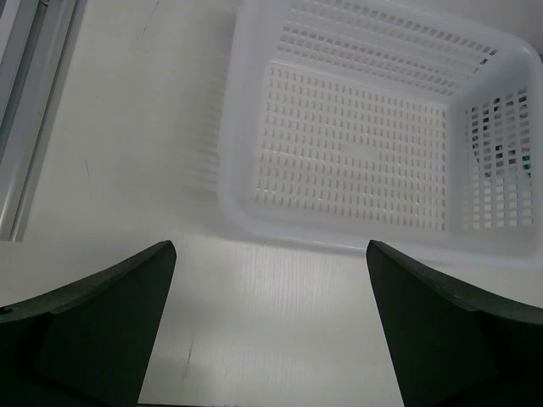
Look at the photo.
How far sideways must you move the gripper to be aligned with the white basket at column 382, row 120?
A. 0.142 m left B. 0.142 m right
B
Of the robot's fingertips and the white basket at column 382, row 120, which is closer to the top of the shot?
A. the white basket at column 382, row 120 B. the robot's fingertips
A
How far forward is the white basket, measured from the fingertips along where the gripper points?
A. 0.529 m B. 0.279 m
B
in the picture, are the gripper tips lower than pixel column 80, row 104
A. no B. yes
B
